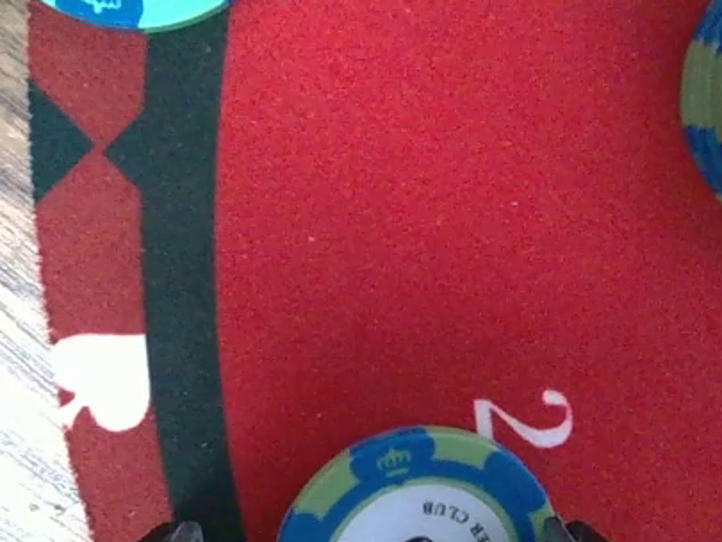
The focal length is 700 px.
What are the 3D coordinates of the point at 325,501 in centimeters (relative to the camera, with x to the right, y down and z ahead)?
(-0.5, 3.1, 9.0)

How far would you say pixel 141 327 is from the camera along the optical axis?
9.1 centimetres

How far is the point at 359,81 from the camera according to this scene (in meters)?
0.09

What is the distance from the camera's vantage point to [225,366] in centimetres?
9.2

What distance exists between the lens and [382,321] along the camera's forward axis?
0.09m

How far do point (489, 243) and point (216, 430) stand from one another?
4.4cm

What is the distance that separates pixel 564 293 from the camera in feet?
0.31

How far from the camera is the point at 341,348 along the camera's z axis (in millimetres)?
93

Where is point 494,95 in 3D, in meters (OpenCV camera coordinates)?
(0.017, -0.022, 0.091)

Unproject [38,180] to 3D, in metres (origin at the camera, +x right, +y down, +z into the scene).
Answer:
(-0.041, -0.011, 0.088)

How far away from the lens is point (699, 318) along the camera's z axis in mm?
96

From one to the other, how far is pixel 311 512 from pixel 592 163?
0.06 meters

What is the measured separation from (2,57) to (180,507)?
63mm

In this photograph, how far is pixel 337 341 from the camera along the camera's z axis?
0.304 feet

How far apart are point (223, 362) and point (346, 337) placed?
0.02 meters

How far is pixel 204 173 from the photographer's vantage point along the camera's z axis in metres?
0.09

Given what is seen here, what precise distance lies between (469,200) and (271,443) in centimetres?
4.2
